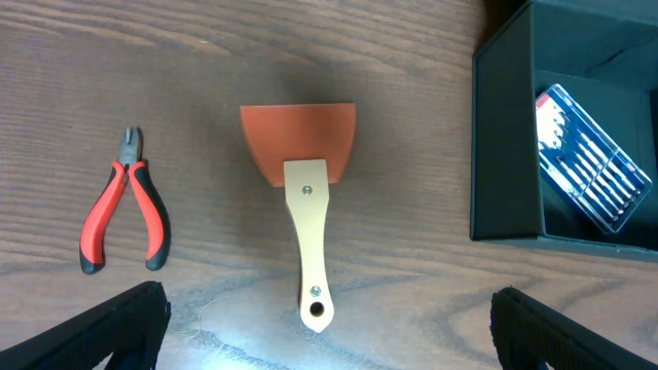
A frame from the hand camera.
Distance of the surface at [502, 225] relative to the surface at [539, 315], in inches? 7.5 inches
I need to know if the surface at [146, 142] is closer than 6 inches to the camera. nope
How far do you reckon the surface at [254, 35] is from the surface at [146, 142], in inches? 5.1 inches
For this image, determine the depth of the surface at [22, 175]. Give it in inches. 9.7 inches
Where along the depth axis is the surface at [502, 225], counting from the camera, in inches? 9.8 inches
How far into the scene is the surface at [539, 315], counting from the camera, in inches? 3.0 inches
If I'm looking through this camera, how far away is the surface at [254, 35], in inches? 11.7 inches
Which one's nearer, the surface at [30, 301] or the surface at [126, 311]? the surface at [126, 311]
